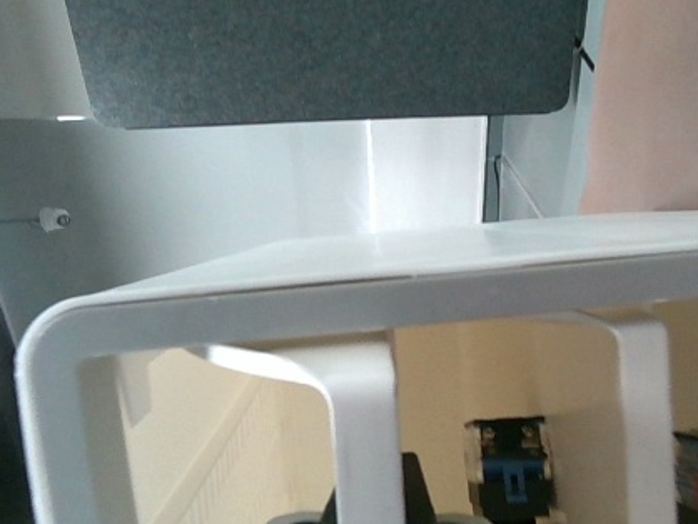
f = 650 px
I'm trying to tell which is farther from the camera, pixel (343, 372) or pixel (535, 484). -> pixel (535, 484)
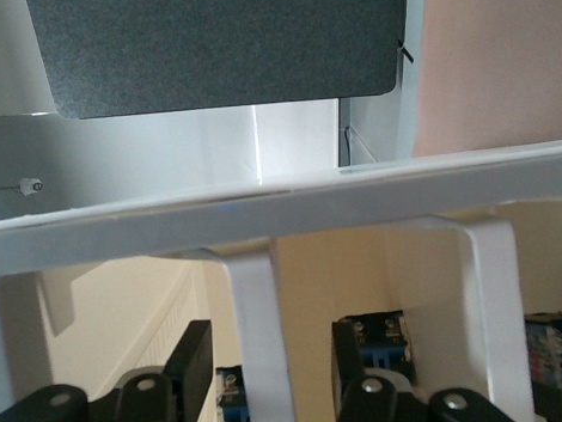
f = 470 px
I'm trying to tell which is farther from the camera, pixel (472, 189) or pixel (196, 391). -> pixel (196, 391)
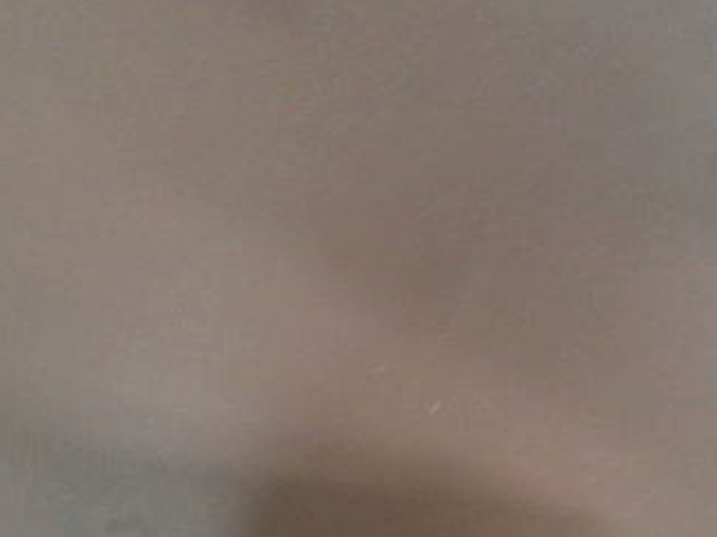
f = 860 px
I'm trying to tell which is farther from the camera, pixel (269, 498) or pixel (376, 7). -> pixel (269, 498)
